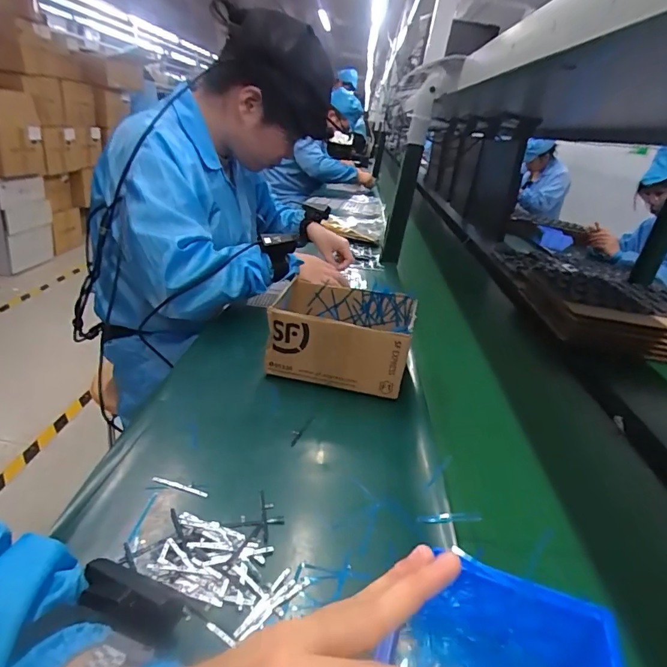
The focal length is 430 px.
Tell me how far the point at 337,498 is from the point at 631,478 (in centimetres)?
42.7

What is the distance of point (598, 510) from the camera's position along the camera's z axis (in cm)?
59.4

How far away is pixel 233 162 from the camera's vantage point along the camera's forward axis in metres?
0.874

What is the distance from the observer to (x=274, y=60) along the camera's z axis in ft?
2.410

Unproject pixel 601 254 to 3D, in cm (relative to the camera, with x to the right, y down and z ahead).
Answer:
(107.5, -31.7, 173.9)

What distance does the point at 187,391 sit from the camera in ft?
1.956

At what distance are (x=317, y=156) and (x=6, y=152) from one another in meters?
1.624

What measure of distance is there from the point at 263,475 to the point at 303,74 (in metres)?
0.681

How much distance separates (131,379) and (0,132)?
2.141 metres

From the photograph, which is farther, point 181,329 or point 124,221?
point 181,329

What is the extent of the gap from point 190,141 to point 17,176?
6.989 feet

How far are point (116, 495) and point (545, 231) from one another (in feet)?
5.890

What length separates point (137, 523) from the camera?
38.8 centimetres

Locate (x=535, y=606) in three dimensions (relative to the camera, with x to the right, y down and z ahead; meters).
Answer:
(0.139, 0.187, 0.297)

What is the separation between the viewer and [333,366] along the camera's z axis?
1.945 feet

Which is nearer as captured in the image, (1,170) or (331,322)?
(331,322)

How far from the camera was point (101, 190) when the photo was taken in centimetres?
77.2

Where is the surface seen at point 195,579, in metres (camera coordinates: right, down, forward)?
(-0.109, 0.195, 0.343)

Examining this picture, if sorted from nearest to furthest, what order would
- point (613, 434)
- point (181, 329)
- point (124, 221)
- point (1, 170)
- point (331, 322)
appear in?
1. point (331, 322)
2. point (613, 434)
3. point (124, 221)
4. point (181, 329)
5. point (1, 170)

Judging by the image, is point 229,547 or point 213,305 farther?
point 213,305

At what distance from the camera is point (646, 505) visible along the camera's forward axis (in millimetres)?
559

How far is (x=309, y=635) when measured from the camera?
209 mm

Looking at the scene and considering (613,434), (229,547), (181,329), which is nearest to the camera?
(229,547)
